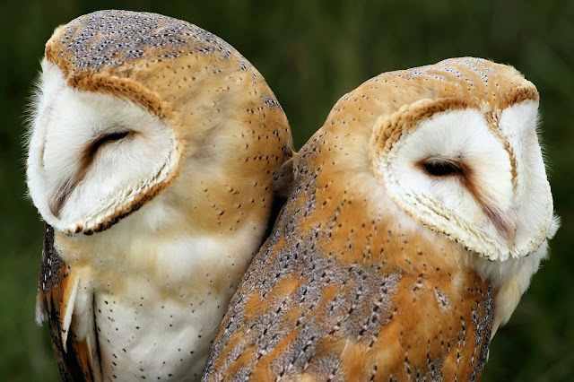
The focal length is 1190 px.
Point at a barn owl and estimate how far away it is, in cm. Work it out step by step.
Location: (397, 235)
Edges: (257, 380), (529, 82)
Size in pixels = sqrt((529 - 257)^2 + (380 - 82)^2) = 403 px
Physical size ≈ 18.5 cm
Distance from the camera = focal length * physical size / size in pixels = 1190 * 18.5 / 403 = 54.6 cm
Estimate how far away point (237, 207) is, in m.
0.584
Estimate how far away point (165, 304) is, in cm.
59.6
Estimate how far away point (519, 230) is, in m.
0.546
